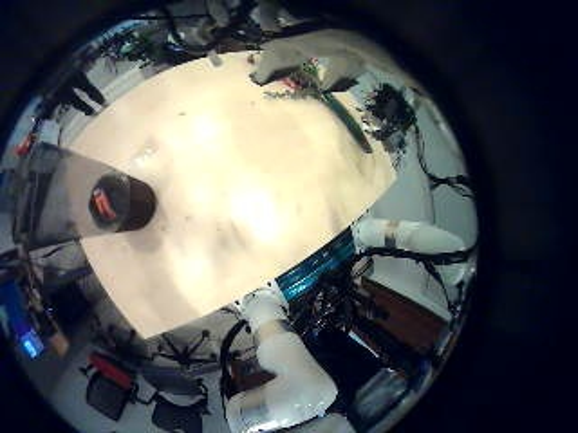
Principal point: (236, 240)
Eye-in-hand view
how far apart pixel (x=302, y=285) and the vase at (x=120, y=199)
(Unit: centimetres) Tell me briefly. 51 centimetres
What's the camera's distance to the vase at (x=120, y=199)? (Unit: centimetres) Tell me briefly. Close to 17 centimetres.
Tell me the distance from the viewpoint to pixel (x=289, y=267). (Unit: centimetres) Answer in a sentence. Pixel (x=289, y=267) sits about 33 centimetres away.
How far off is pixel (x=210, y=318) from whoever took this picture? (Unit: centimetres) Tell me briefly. 121 centimetres, roughly.
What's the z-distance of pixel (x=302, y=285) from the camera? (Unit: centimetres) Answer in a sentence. The camera is 40 centimetres from pixel (x=302, y=285).
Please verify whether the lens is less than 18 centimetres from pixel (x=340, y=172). Nope.
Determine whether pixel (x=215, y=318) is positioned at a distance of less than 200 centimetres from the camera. Yep.
